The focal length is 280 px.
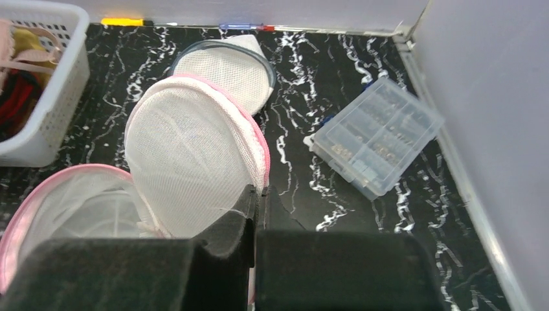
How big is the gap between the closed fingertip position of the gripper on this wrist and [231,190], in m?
0.022

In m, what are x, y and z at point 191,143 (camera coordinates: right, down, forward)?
(-0.051, -0.009, 0.170)

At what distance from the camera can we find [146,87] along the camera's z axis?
0.491m

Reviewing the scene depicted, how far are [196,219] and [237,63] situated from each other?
346mm

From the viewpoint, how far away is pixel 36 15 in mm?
420

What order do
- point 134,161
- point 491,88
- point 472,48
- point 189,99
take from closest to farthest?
1. point 189,99
2. point 134,161
3. point 491,88
4. point 472,48

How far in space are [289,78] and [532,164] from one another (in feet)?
1.328

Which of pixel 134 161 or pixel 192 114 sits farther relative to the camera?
pixel 134 161

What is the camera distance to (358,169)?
0.413 metres

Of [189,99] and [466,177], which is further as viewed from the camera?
[466,177]

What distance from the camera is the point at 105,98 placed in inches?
18.48

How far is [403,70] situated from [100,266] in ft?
2.173

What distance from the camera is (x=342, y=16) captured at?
2.063 ft

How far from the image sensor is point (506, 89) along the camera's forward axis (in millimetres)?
434

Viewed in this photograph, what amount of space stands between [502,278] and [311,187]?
0.297 metres

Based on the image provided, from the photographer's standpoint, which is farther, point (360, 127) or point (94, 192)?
point (360, 127)

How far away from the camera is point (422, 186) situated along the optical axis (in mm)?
454

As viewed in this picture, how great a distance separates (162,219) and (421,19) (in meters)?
0.704

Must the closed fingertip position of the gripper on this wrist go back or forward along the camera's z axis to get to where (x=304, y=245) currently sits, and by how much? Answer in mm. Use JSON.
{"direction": "back", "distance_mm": 117}

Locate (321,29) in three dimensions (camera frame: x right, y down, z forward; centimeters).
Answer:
(10.5, -29.0, 63.0)

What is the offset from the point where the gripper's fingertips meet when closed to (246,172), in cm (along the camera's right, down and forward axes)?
(-0.8, -1.0, 0.3)

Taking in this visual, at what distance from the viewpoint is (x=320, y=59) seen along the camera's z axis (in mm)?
578

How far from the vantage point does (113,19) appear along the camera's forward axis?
57.5 cm

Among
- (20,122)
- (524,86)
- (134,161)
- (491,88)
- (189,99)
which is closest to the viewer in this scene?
(189,99)

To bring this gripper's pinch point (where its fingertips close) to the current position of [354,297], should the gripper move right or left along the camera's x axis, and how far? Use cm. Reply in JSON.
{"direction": "right", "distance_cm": 1.6}

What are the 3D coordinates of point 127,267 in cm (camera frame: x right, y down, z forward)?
(-1.6, 1.2, 3.1)

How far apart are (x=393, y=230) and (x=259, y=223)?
0.375 metres
